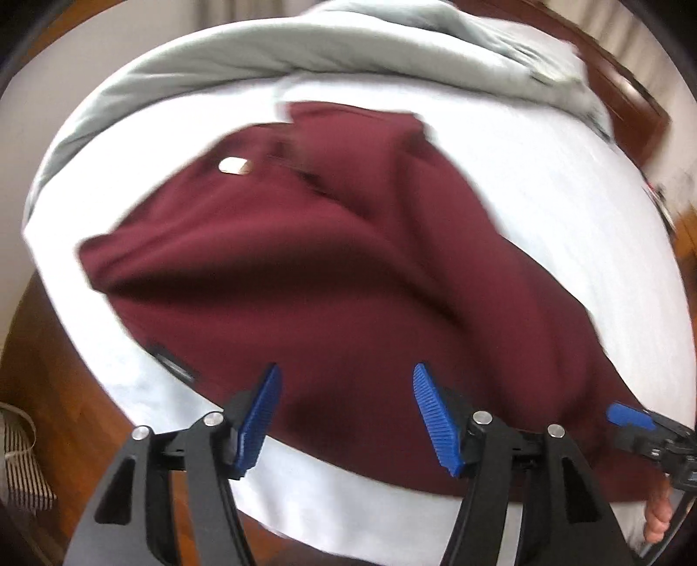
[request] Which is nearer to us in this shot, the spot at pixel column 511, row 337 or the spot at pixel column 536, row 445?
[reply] spot at pixel column 536, row 445
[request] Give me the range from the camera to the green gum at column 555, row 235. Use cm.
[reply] Can't see any green gum.
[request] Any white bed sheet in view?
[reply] Yes.
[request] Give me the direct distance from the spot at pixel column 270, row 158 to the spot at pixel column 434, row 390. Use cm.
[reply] 22.3
